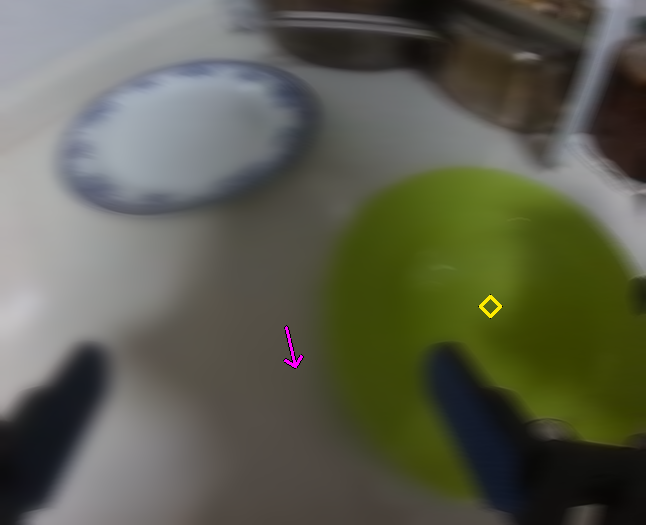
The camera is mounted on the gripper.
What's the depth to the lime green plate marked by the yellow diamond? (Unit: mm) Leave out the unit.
219

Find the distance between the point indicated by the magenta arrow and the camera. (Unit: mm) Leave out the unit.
198

